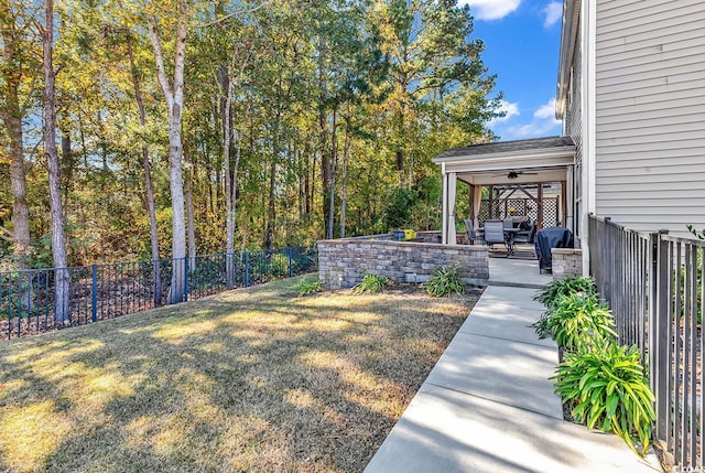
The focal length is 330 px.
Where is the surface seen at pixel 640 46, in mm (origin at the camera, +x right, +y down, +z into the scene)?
(4077, -2682, 4629)

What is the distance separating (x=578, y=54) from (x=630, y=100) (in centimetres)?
258

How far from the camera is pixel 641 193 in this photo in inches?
185

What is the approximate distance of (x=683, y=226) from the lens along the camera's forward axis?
4.46 meters

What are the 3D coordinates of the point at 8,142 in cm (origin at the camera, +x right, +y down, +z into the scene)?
(-858, -233, 815)

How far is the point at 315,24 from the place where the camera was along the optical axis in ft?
28.1

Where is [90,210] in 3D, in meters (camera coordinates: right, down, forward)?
(-9.52, -0.96, 11.90)

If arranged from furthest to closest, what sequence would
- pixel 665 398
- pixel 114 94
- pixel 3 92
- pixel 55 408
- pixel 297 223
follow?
pixel 297 223 > pixel 114 94 > pixel 3 92 > pixel 55 408 > pixel 665 398

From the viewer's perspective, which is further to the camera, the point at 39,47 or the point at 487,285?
the point at 39,47

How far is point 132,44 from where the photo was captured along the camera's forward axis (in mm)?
8789

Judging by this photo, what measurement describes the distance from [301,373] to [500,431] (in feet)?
5.82

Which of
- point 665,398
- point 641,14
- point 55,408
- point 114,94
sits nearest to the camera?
point 665,398

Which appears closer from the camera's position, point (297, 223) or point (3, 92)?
point (3, 92)

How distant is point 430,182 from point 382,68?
5774 millimetres

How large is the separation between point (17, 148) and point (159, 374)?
9034 millimetres

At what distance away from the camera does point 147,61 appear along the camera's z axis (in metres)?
9.29

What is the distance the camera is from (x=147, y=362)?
142 inches

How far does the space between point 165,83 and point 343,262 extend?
6130 mm

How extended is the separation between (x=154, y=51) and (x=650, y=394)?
1051 cm

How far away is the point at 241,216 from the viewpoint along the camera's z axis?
480 inches

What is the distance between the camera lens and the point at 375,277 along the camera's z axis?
665 cm

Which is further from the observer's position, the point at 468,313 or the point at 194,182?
the point at 194,182

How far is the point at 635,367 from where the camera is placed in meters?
2.17
